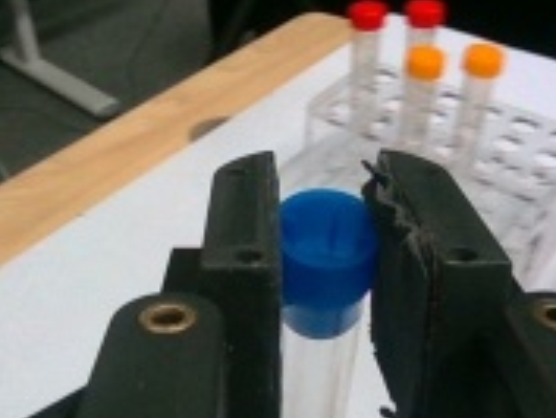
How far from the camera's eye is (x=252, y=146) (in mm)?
514

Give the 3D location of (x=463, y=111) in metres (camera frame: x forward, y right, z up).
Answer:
(0.396, 0.107, 0.057)

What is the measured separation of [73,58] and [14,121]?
1.173 ft

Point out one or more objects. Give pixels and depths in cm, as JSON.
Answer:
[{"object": "plastic rack", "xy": [519, 146], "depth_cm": 39.5}, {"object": "blue cap", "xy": [325, 262], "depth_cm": 9.0}]

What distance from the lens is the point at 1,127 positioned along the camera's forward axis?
1660 millimetres

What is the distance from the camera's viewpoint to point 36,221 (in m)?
0.476

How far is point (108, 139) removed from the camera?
0.553m

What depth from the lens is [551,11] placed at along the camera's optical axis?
3.340 feet

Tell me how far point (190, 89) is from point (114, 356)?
0.569 m

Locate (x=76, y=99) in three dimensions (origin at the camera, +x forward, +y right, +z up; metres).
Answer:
(1.719, -0.514, 0.281)

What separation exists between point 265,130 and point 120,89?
1361 millimetres

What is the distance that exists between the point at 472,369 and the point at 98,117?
1.703 m

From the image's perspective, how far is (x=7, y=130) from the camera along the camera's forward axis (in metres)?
1.643

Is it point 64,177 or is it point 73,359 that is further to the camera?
point 64,177

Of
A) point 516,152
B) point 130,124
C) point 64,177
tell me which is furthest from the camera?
point 130,124

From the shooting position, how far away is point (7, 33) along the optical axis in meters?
2.048

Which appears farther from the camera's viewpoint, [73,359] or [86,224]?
[86,224]

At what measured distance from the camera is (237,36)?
1.646m
